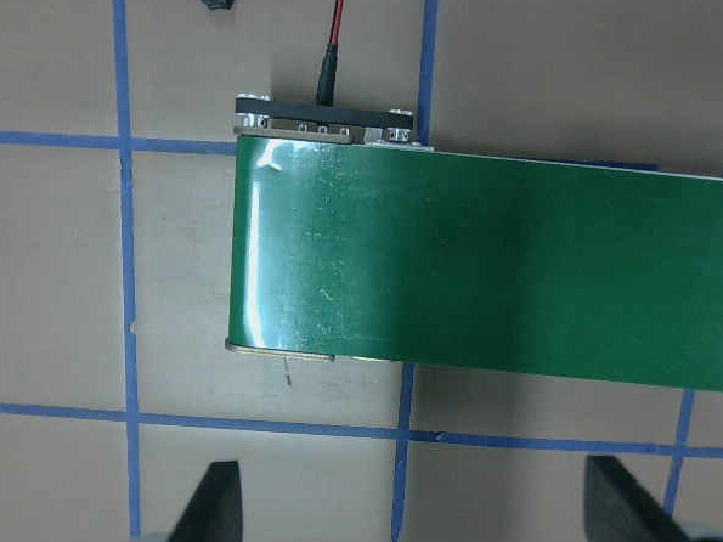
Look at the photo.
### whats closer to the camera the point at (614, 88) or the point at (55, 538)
the point at (614, 88)

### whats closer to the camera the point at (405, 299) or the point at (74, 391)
the point at (405, 299)

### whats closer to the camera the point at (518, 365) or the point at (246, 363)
the point at (518, 365)

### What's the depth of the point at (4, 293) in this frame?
485 millimetres

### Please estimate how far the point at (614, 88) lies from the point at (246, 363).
374 millimetres

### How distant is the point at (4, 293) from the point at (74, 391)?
104 millimetres

